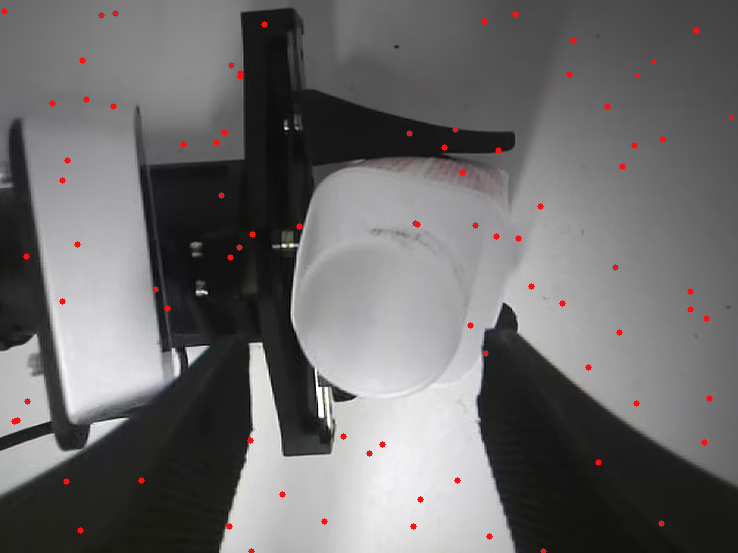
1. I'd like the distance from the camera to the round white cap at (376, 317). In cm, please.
About 12.5 cm.
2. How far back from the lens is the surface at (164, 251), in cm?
About 16.5 cm.
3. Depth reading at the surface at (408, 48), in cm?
About 22.7 cm.
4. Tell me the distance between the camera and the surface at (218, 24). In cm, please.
About 23.7 cm.
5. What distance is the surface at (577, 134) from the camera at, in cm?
About 22.2 cm.
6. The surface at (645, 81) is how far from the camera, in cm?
About 21.1 cm.
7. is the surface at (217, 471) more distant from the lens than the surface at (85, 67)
No.
